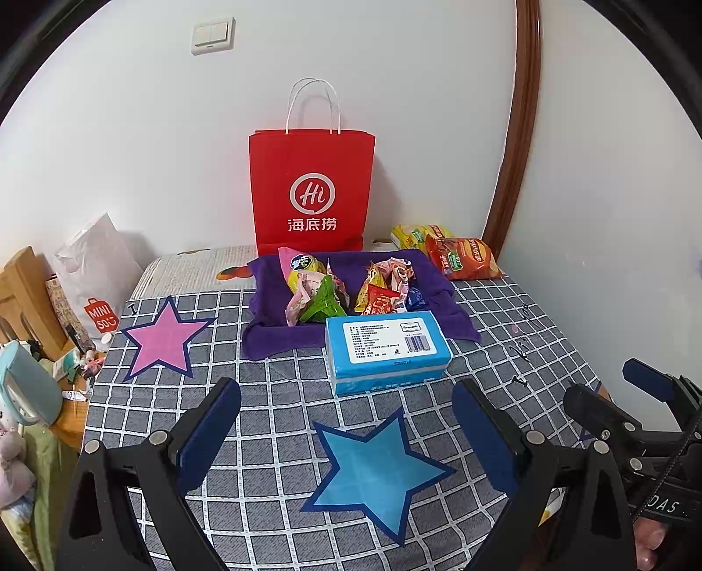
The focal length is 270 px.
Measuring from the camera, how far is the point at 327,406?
0.320 metres

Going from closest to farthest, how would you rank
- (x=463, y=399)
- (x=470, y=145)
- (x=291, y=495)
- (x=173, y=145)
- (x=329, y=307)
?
1. (x=463, y=399)
2. (x=291, y=495)
3. (x=329, y=307)
4. (x=173, y=145)
5. (x=470, y=145)

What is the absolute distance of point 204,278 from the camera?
0.499 m

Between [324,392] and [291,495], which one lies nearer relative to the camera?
[291,495]

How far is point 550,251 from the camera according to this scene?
57.6 centimetres

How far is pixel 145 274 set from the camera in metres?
0.492

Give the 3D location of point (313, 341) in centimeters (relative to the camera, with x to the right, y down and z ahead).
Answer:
(-4.7, 5.2, 38.5)

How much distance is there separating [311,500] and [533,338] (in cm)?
47.6

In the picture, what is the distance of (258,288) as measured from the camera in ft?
1.418

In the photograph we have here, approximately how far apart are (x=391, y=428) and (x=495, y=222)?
723mm

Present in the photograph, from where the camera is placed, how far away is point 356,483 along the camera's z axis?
0.244 m

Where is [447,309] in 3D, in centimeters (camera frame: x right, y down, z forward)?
(17.4, 0.8, 44.2)

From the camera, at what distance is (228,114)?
0.413 meters

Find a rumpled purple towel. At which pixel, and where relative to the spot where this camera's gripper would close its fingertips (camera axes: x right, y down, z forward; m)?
(267, 338), offset (-0.109, 0.012, 0.234)

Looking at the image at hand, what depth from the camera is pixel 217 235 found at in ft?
1.905

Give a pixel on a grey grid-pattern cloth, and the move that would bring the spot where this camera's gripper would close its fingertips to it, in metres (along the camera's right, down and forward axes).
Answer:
(272,421), offset (-0.088, 0.105, 0.164)

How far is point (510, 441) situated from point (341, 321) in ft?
0.978

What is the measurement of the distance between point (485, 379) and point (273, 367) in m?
0.316

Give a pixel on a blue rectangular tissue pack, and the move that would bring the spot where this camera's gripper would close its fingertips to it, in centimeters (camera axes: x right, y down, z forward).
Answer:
(386, 351), offset (5.0, 2.2, 19.4)

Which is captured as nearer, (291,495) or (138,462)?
(138,462)
